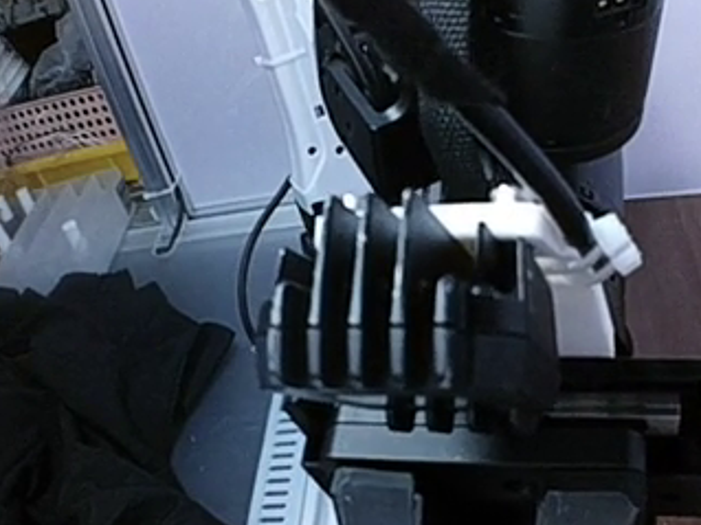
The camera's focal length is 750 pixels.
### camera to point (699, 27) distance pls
about 0.617 metres

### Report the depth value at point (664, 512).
about 0.163 metres

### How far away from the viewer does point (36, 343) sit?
about 0.608 metres

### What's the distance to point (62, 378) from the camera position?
about 0.574 metres

